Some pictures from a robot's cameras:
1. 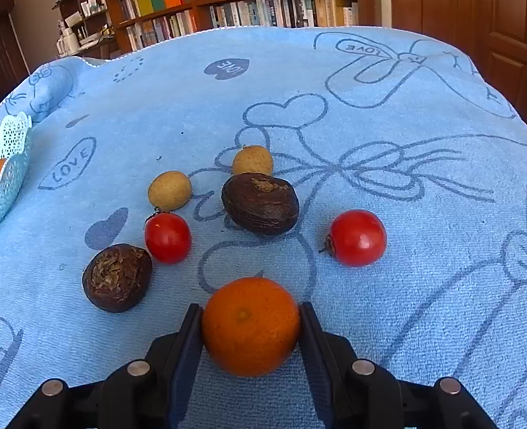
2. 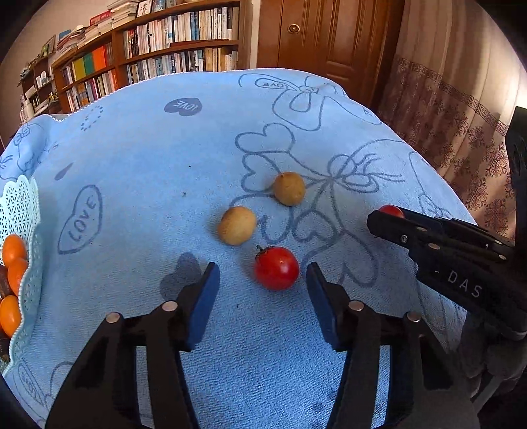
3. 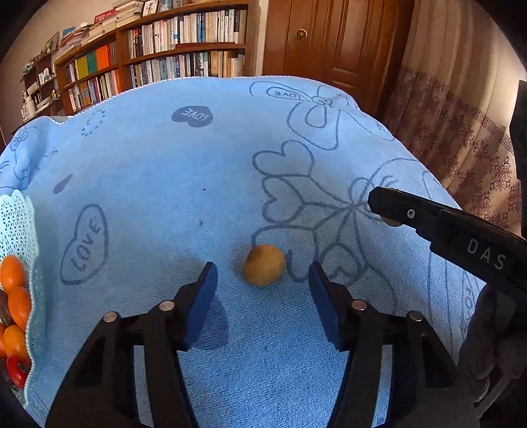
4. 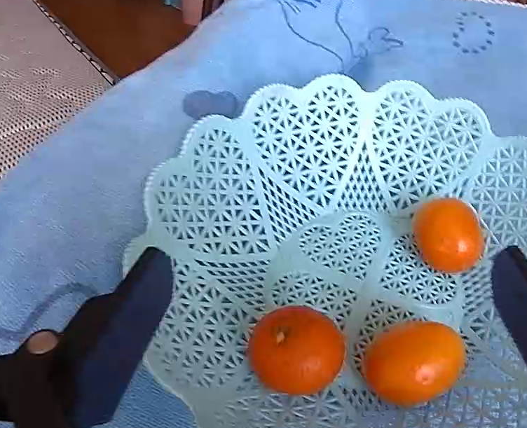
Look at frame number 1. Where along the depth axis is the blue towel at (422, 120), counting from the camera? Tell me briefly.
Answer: It's 22.8 centimeters away.
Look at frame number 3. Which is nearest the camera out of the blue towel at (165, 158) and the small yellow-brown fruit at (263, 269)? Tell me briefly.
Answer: That's the small yellow-brown fruit.
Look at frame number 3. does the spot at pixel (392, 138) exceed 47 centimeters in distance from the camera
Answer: No
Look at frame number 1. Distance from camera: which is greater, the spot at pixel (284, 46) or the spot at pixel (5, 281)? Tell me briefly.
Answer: the spot at pixel (284, 46)
